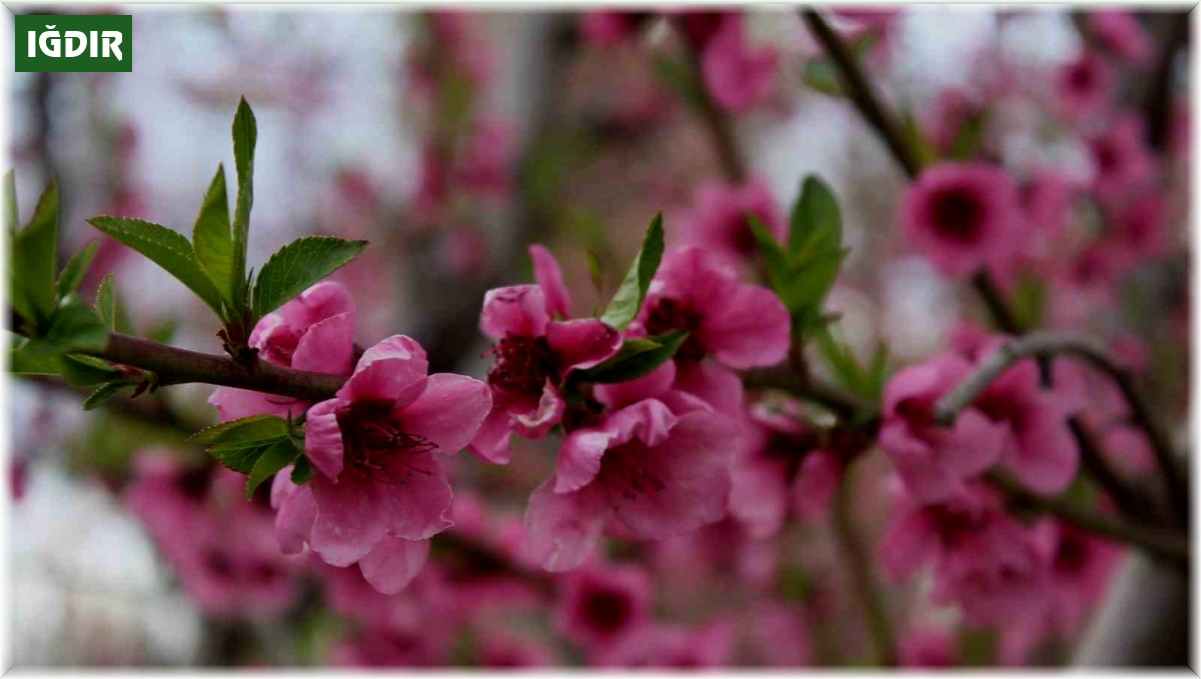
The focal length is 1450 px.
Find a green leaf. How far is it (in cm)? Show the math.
Location: (244, 198)
Edges: (239, 311), (244, 97)
Size in the image = √((244 - 239)² + (311 - 97)²) = 214 px
Physical size ≈ 3.2 cm
Distance = focal length · physical size / size in the image = 1450 · 3.2 / 214 = 21.7 cm
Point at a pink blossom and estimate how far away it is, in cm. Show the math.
Location: (379, 464)
Edges: (334, 563), (422, 349)
Size in the image = √((422 - 334)² + (563 - 349)²) = 231 px
Physical size ≈ 3.6 cm
Distance = focal length · physical size / size in the image = 1450 · 3.6 / 231 = 22.6 cm
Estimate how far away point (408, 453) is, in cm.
22.7
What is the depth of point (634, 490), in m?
0.25
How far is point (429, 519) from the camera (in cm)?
22.7
